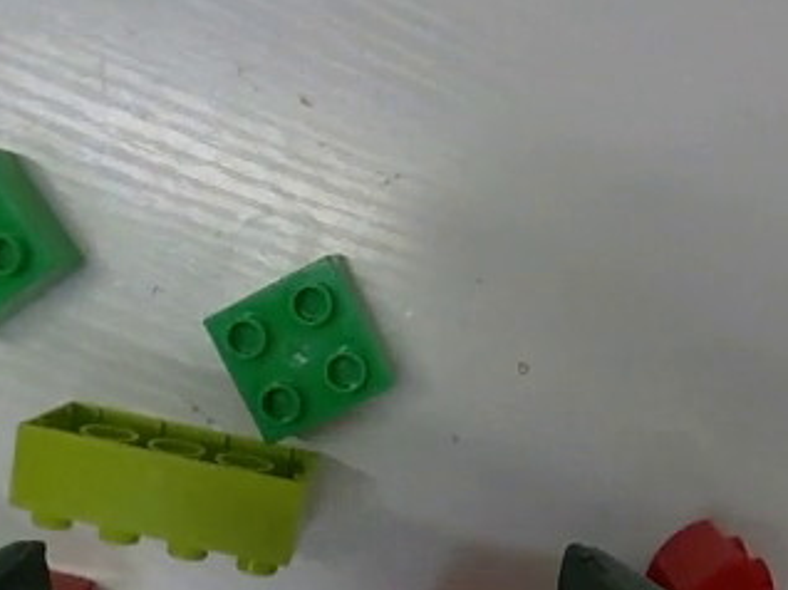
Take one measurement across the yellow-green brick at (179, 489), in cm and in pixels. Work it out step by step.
True size ≈ 6.5 cm
Edges: (14, 453), (306, 518)
Apparent size = √((306 − 14)² + (518 − 453)²) = 299 px
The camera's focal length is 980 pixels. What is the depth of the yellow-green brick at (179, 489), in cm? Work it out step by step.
Distance from the camera = focal length × true size / apparent size = 980 × 6.5 / 299 = 21.3 cm
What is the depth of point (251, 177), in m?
0.22
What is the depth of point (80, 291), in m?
0.23
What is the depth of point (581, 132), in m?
0.21
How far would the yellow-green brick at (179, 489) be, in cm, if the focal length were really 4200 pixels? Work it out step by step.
Distance from the camera = focal length × true size / apparent size = 4200 × 6.5 / 299 = 91.3 cm
